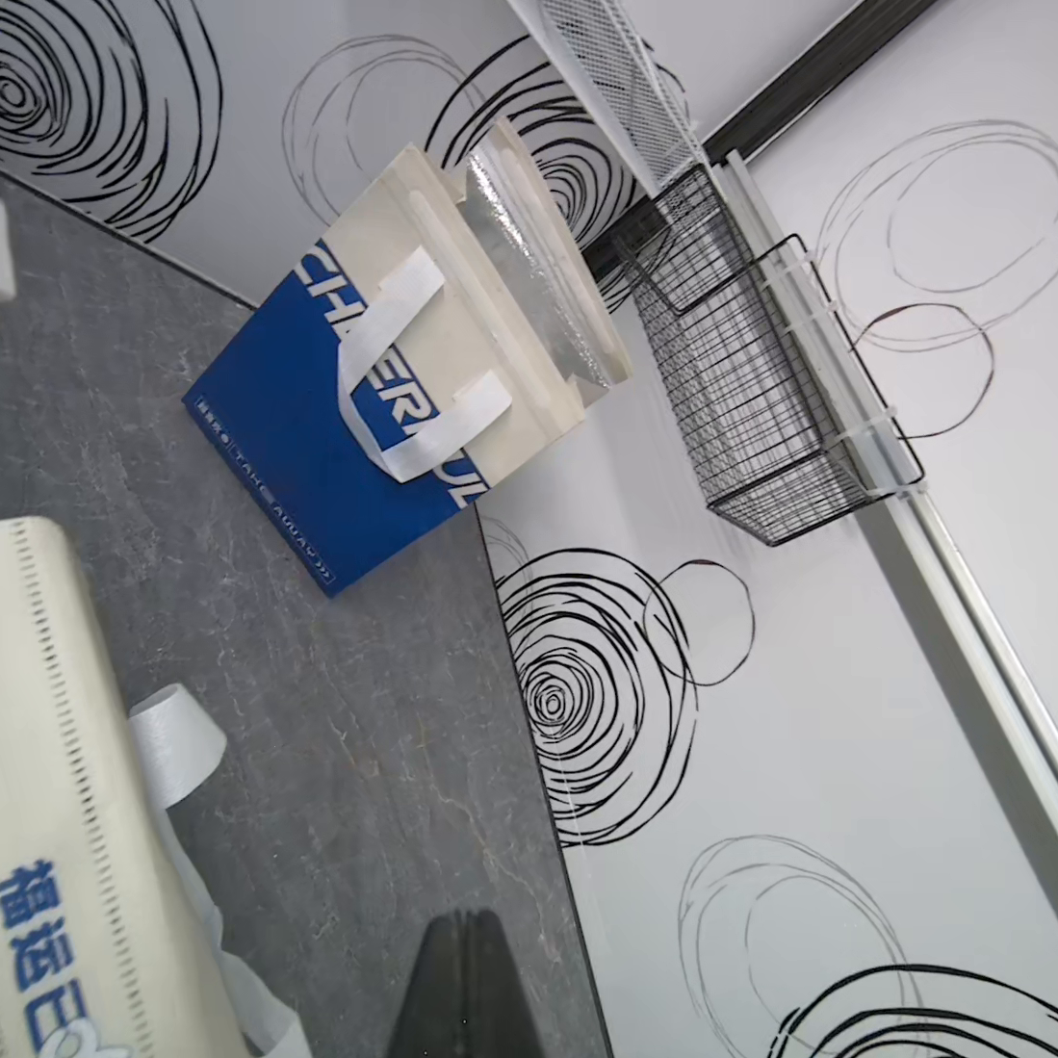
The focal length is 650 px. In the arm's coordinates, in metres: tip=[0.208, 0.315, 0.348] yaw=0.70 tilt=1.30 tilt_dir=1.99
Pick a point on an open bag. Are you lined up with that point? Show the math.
Open bag: at (408, 378)
Spot straight below the gripper: (210, 1012)
Offset right in the picture ~ 0.077 m
Offset up in the picture ~ 0.371 m
Picture right, in the arm's axes = (cos(yaw), sin(yaw)) = (cos(0.70), sin(0.70)) = (0.765, 0.644)
Picture up, in the arm's axes = (-sin(yaw), cos(yaw)) = (-0.644, 0.765)
Move = offset right * picture right + offset up * picture up = 0.077 * (0.765, 0.644) + 0.371 * (-0.644, 0.765) = (-0.180, 0.333) m
Target = tip + move = (0.208, 0.315) + (-0.180, 0.333) = (0.028, 0.648) m
Distance to move = sqrt((-0.180)**2 + 0.333**2) = 0.379 m
Lined up (within 0.02 m)? 0.379 >= 0.02, so no
